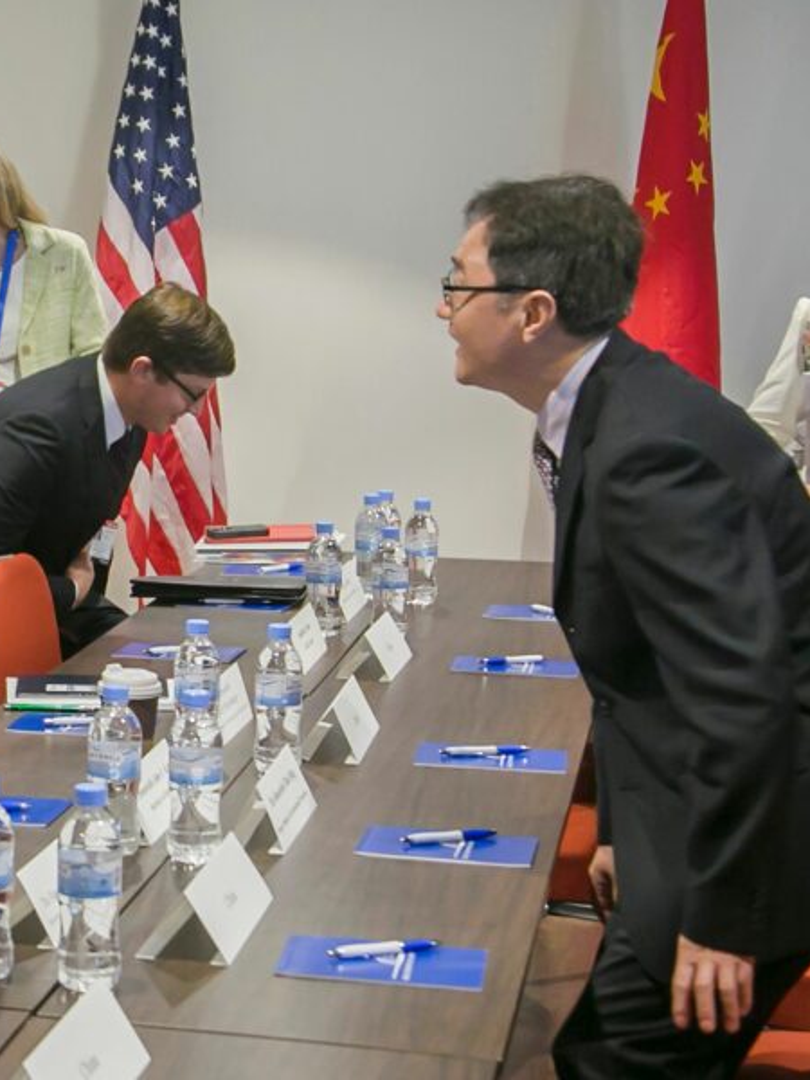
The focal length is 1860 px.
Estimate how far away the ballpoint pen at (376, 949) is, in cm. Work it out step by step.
Opposite edges: (327, 952), (436, 946)
True size across the line of sight ≈ 11.9 cm
Apparent size = √((436 - 327)² + (952 - 946)²) = 109 px
Distance = focal length · true size / apparent size = 1860 · 11.9 / 109 = 203.1 cm
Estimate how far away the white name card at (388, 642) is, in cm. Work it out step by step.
Opposite edges: (376, 618), (399, 673)
True size across the line of sight ≈ 11.2 cm
Apparent size = √((399 - 376)² + (673 - 618)²) = 60 px
Distance = focal length · true size / apparent size = 1860 · 11.2 / 60 = 347.2 cm
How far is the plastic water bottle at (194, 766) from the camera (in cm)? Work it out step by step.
Opposite edges: (196, 686), (194, 868)
True size across the line of sight ≈ 23.8 cm
Apparent size = √((196 - 194)² + (868 - 686)²) = 182 px
Distance = focal length · true size / apparent size = 1860 · 23.8 / 182 = 243.2 cm
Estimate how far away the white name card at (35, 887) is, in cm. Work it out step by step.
Opposite edges: (49, 843), (52, 945)
True size across the line of sight ≈ 11.6 cm
Apparent size = √((52 - 49)² + (945 - 843)²) = 102 px
Distance = focal length · true size / apparent size = 1860 · 11.6 / 102 = 211.5 cm
